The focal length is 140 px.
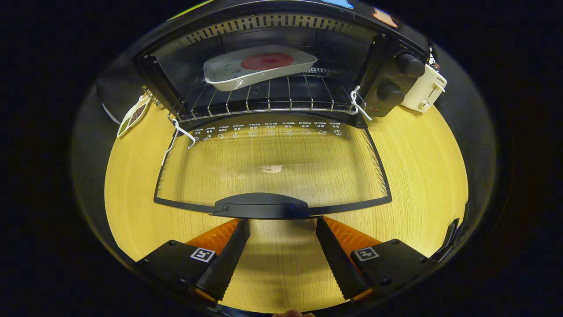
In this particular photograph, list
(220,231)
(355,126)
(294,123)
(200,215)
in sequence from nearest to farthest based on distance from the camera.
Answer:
(220,231) < (200,215) < (355,126) < (294,123)

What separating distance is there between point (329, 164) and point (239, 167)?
0.105 meters

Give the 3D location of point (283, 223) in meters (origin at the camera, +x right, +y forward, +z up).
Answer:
(-0.002, 0.130, -0.073)

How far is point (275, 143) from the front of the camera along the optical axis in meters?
0.175

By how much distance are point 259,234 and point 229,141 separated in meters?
0.135

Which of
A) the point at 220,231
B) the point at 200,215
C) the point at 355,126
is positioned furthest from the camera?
the point at 355,126

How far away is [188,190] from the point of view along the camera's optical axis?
138 mm

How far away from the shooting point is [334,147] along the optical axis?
17.6cm

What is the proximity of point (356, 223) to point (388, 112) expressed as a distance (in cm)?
19.2

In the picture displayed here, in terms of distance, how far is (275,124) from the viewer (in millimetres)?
192

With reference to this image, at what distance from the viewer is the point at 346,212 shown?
13.6cm

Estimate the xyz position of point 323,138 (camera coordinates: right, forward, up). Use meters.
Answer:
(0.051, 0.183, 0.033)

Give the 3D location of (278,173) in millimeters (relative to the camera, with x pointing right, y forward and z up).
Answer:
(-8, 156, -16)

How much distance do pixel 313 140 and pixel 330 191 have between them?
7.8 cm

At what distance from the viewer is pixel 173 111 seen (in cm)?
12.6

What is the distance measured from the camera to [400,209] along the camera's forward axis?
13.2 cm

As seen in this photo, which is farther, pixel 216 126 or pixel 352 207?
pixel 216 126

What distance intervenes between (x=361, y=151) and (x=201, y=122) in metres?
0.225

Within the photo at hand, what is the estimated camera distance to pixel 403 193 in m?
0.143

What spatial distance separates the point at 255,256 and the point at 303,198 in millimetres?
90

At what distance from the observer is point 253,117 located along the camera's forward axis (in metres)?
0.197

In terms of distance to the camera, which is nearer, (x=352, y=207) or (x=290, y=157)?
(x=352, y=207)

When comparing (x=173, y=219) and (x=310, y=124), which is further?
(x=310, y=124)
